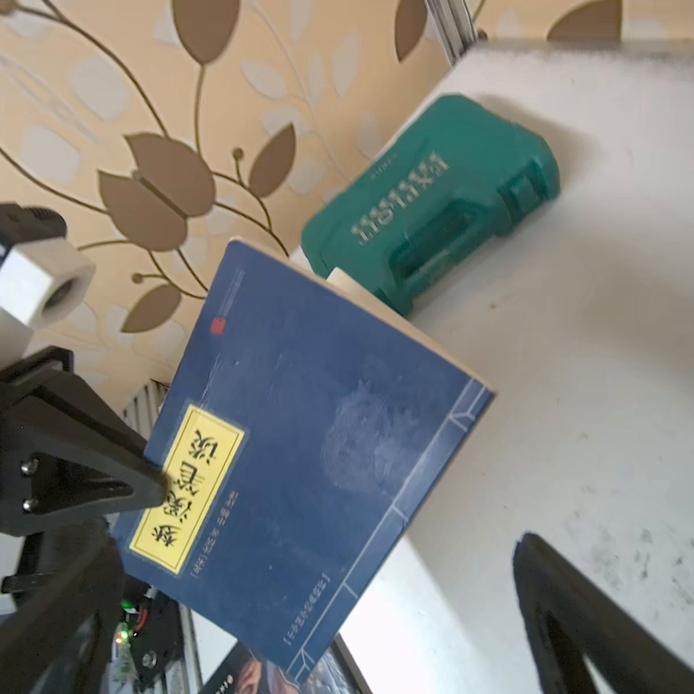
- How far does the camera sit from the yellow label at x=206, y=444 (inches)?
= 7.5
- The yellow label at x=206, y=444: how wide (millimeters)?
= 25
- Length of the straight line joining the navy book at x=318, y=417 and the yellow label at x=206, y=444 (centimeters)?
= 5.8
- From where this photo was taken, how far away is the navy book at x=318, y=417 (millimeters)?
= 175
